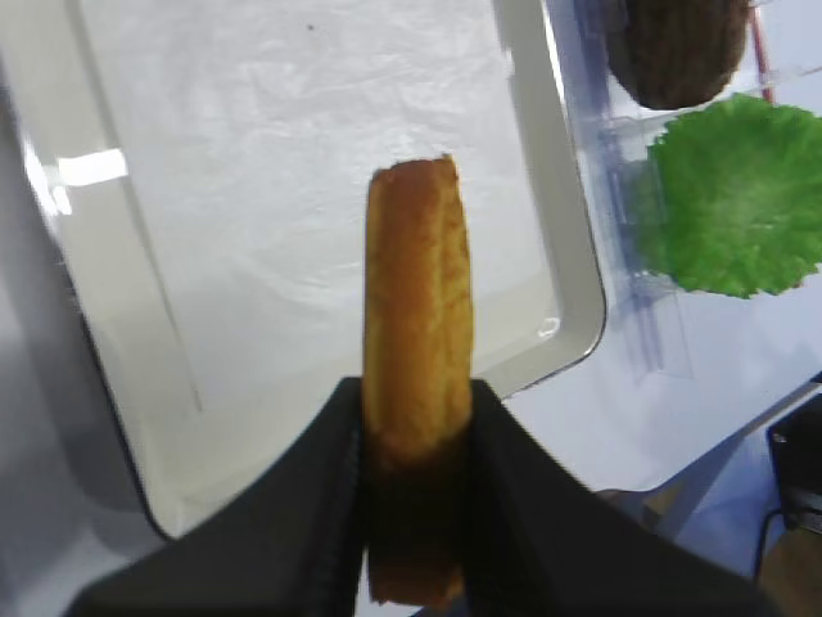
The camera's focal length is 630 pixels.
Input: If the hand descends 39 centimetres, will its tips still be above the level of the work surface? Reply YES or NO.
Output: NO
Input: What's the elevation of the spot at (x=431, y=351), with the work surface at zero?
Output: 20.6 centimetres
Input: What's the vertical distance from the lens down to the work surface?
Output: 28.9 centimetres
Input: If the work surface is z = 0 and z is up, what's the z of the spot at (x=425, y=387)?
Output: 20.6 centimetres
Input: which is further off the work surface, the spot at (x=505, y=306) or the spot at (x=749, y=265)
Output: the spot at (x=749, y=265)
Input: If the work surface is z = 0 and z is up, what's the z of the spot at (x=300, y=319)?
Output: 0.0 centimetres
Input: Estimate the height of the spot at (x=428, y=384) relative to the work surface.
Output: 20.6 centimetres
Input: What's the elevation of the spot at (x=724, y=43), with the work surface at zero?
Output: 8.5 centimetres
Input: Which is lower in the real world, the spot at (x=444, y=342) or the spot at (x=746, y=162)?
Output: the spot at (x=746, y=162)
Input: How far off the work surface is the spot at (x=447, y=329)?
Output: 20.5 centimetres
